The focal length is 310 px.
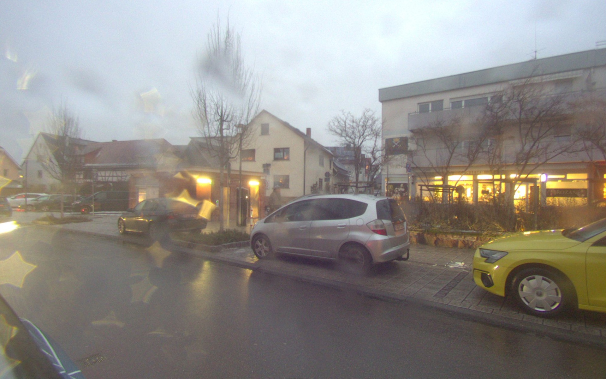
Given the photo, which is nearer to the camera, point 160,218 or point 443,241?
point 443,241

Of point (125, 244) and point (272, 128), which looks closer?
point (125, 244)

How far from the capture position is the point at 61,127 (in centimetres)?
1810

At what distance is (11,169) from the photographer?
2283 inches

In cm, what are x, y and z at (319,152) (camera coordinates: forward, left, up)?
(3600, -241, 402)

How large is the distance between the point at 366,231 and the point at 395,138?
870 inches

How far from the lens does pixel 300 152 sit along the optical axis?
30483 mm

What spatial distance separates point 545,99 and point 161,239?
40.7 ft

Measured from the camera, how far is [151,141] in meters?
52.4

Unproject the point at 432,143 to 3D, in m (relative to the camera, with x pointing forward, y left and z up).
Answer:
(24.61, -10.46, 3.42)

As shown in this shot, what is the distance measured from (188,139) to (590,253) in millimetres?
56876

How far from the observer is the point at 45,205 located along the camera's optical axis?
93.4 feet

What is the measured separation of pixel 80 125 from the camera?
1874cm

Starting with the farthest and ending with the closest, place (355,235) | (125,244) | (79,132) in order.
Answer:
(79,132)
(125,244)
(355,235)

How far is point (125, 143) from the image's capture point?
5444 centimetres

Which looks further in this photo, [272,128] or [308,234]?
[272,128]

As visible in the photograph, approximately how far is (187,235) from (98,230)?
7.22 m

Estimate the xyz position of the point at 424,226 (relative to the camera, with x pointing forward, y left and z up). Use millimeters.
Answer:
(9269, -3709, -1097)

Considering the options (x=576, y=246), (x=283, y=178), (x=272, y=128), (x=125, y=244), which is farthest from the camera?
(x=283, y=178)

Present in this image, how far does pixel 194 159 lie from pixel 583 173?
40.9m

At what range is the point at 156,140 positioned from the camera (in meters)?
52.1

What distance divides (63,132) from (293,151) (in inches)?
714

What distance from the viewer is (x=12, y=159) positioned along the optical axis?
57500 mm
